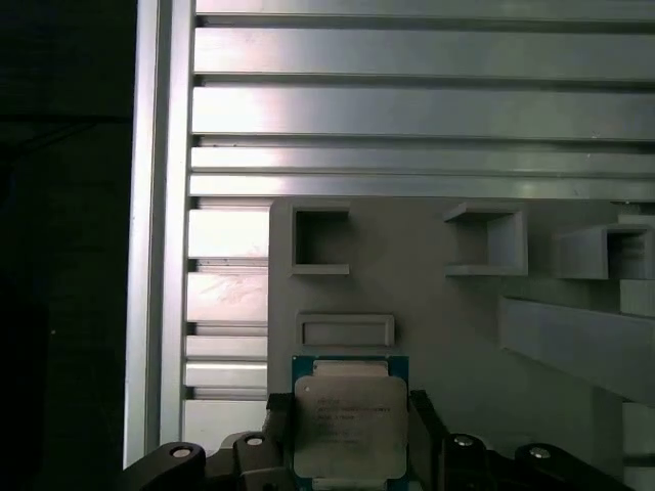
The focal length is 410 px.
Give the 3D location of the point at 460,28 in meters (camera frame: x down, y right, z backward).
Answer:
(-0.146, 0.089, -0.265)

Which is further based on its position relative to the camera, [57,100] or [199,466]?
[57,100]

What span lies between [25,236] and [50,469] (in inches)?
24.41

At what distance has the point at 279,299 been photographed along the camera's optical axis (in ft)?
0.81

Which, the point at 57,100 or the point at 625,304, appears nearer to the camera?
the point at 625,304

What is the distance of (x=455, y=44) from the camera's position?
0.26 meters

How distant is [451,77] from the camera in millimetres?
262

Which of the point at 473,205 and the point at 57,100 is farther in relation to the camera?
the point at 57,100

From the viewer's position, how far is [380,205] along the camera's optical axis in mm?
252

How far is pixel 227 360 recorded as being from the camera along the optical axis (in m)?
0.26

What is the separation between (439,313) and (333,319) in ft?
0.22

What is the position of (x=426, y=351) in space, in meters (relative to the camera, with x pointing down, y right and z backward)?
(0.062, 0.061, -0.247)

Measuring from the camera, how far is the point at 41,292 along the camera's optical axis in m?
1.08

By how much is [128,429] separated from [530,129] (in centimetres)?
31.8

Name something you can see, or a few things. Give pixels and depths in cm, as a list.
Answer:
- grey plastic fixture (430, 297): 24.9 cm
- small square silvery-grey cpu (350, 435): 15.0 cm

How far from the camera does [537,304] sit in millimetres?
208

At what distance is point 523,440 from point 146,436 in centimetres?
23.2

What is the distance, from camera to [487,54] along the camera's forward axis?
0.861 feet
